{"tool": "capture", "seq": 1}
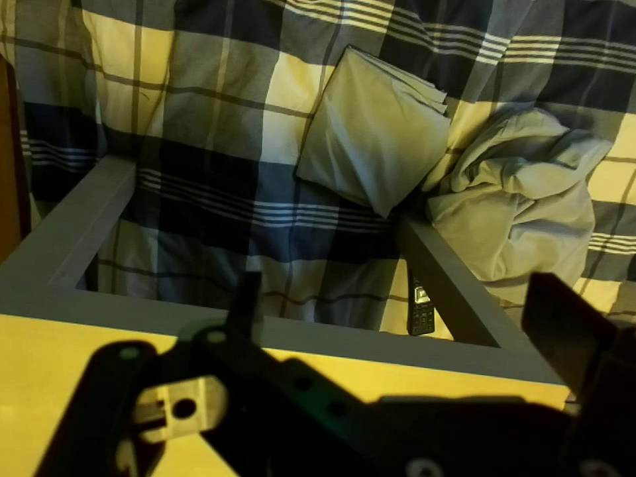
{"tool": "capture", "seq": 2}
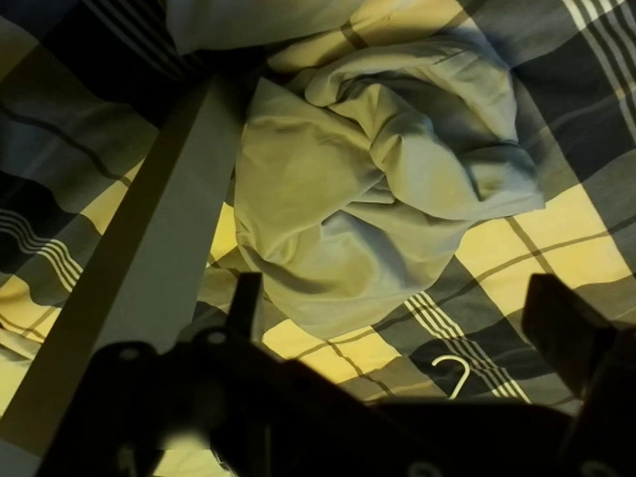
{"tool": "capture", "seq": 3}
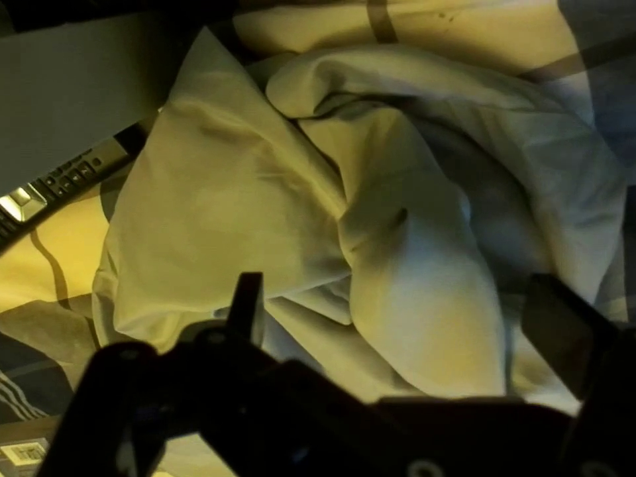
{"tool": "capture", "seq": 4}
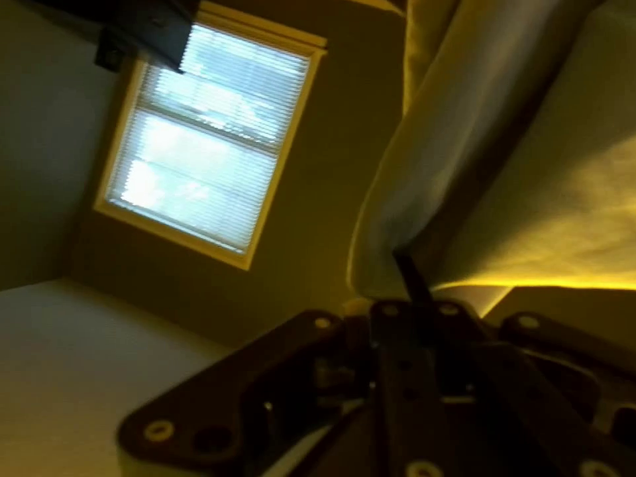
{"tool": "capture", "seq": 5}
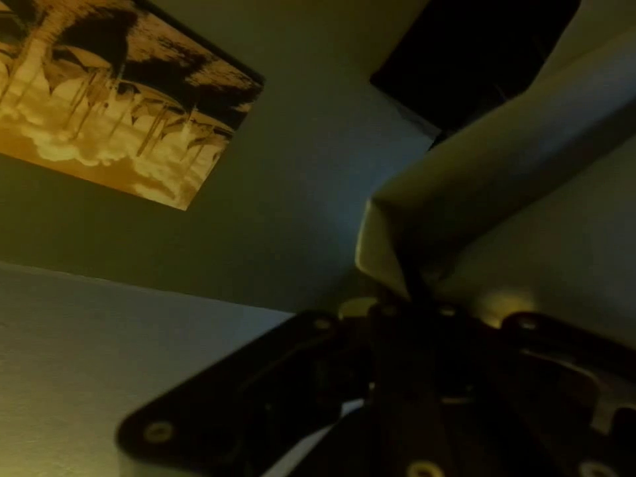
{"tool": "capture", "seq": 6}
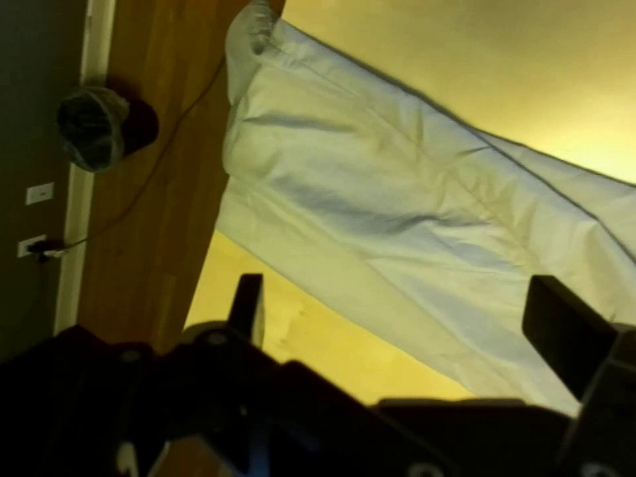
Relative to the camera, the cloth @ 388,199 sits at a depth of 0.438 m.
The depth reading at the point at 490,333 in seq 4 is 0.122 m.
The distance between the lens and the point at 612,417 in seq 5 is 0.106 m.
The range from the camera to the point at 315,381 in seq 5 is 0.122 m.
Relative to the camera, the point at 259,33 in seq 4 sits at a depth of 2.225 m.
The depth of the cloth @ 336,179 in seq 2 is 0.427 m.
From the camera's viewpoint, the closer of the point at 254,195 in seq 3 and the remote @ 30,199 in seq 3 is the point at 254,195 in seq 3.
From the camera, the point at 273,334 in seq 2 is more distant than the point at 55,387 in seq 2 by 0.475 m.
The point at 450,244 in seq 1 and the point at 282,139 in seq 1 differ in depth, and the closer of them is the point at 282,139 in seq 1.
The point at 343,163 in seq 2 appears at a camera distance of 0.424 m.
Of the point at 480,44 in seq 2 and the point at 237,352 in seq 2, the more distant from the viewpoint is the point at 480,44 in seq 2.
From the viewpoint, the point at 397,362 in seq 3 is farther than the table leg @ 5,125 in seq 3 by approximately 0.042 m.
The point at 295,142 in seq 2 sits 0.434 m from the camera.
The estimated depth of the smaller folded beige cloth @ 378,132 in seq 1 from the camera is 0.729 m.
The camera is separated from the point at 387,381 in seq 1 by 0.430 m.
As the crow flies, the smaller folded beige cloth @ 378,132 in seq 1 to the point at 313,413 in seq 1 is 0.679 m.
